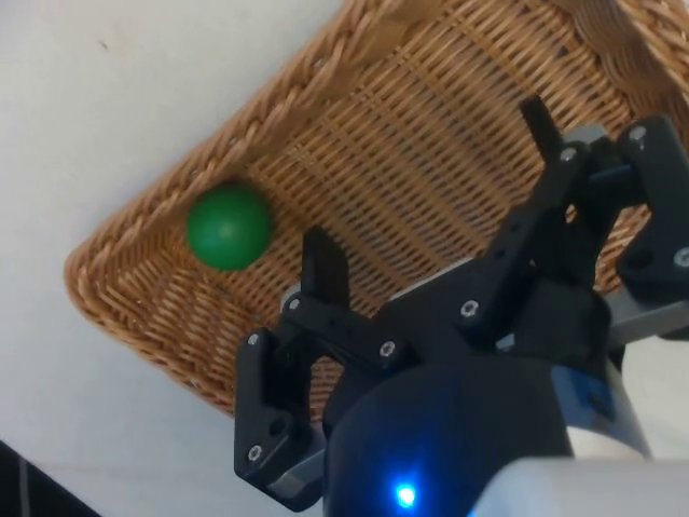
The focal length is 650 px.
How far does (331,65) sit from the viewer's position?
0.25 meters

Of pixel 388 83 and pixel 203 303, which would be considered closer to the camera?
pixel 388 83

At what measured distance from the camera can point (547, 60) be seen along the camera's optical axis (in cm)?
29.1

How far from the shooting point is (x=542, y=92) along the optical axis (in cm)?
30.0

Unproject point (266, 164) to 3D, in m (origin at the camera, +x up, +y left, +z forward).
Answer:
(0.048, 0.039, 0.334)

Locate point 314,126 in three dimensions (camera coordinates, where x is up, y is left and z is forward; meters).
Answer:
(0.063, 0.015, 0.318)

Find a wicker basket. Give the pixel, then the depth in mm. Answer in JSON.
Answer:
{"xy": [174, 323], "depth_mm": 369}

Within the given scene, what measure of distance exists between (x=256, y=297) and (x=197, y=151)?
0.13 m

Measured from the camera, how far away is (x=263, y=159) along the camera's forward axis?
0.33 meters

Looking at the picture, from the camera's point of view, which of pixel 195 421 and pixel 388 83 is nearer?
pixel 388 83

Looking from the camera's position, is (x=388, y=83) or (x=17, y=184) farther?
(x=17, y=184)

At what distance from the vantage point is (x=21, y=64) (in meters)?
0.32

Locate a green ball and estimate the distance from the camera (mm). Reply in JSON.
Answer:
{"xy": [228, 225], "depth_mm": 314}

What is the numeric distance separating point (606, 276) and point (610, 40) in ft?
0.41

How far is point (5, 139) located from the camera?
0.35 meters

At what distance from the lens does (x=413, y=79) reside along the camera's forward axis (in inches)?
11.80

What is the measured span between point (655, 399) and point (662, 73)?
0.28 metres

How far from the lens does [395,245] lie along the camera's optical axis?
1.182 feet

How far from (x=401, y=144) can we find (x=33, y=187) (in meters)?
0.21
